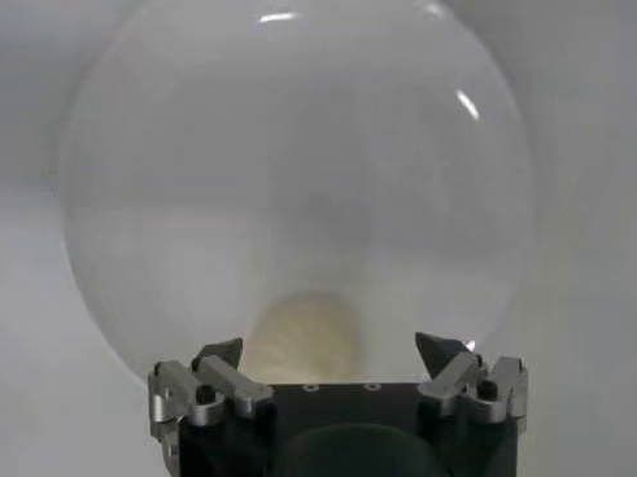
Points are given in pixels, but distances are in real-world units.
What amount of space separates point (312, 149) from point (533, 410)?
283 millimetres

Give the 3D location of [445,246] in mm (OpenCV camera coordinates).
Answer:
(93, 6, 314)

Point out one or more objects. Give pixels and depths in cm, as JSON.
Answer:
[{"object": "baozi", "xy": [305, 341], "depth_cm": 30.9}]

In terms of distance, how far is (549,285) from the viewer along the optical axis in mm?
336

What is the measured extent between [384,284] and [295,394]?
0.166 m

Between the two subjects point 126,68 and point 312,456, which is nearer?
point 312,456

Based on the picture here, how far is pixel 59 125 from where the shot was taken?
27.0 cm

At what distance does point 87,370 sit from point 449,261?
0.267 m

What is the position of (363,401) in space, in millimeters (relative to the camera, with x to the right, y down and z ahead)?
(17, 60, 155)

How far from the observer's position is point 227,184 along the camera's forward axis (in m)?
0.286

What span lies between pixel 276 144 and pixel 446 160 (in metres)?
0.120

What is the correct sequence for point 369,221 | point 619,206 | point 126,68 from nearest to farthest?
point 126,68
point 369,221
point 619,206

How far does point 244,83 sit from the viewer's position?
0.910 feet

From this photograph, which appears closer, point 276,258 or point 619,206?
point 276,258

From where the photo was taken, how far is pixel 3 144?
0.265m

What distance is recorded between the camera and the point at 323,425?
0.459ft

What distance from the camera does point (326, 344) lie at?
1.024 ft

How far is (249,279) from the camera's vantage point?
0.297 meters
